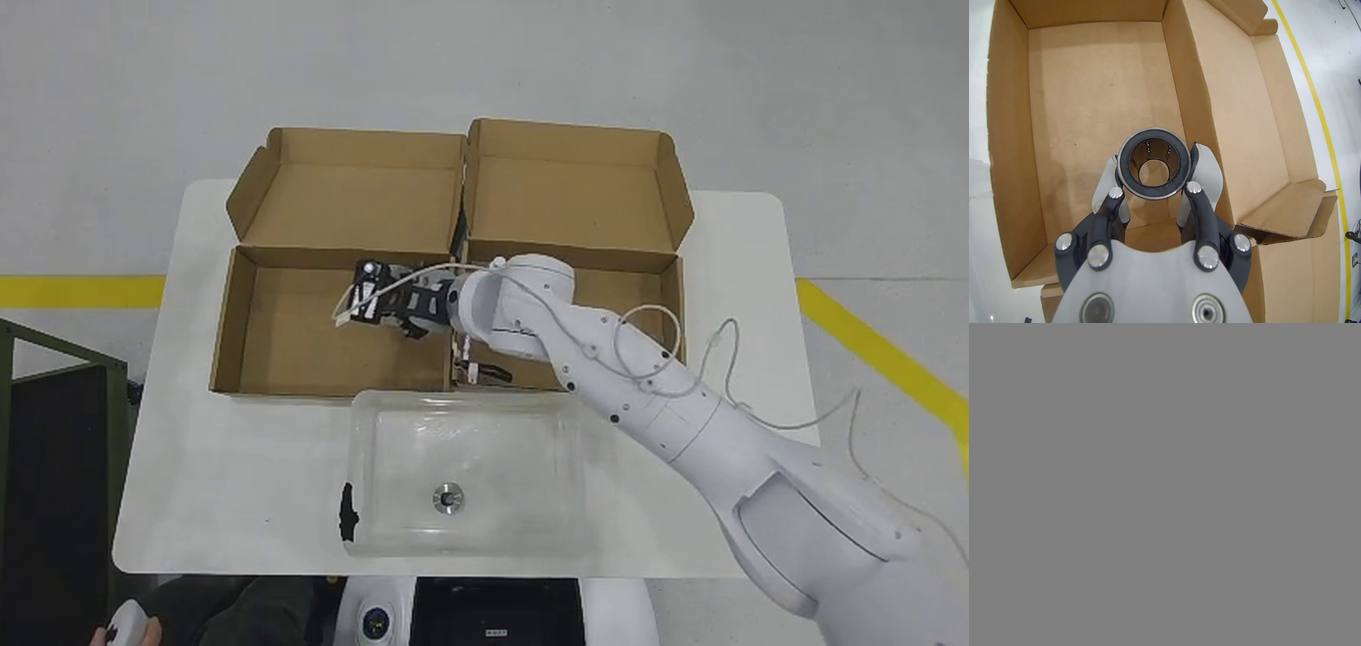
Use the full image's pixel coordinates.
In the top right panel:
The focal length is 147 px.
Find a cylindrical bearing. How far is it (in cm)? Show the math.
Position in the image: (1185, 162)
Edge pixels: (1133, 193), (1176, 135)
Apparent size = √((1176 − 1133)² + (193 − 135)²) = 72 px
Actual size ≈ 5.4 cm
Depth = focal length × actual size ÷ apparent size = 147 × 5.4 ÷ 72 = 11.0 cm
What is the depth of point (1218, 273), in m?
0.053
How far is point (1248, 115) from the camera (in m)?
0.201
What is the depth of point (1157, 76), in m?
0.219
